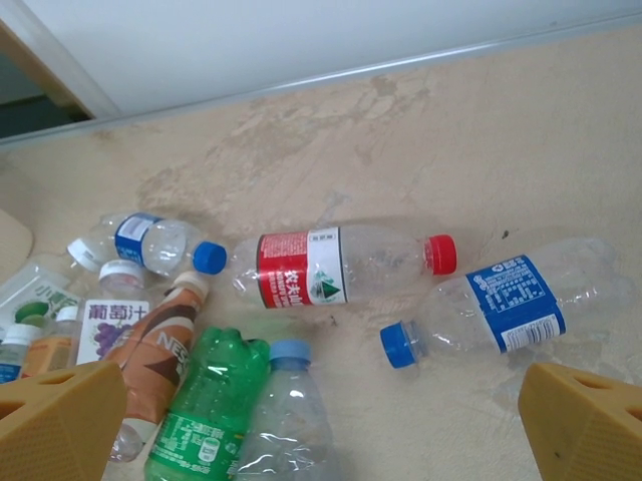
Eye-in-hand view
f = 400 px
**Report the depth value at the point at (383, 411). [mm] Just the number.**
287

**Verify: the blue-labelled bottle at pixel (512, 306) has smaller depth from the camera than the red-labelled bottle at pixel (336, 265).**
yes

**depth of the pale blue cap at pixel (291, 350)
[mm] Just the number.**
294

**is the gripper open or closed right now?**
it's open

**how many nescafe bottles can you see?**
there's one nescafe bottle.

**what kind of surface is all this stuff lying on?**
a stained beige surface

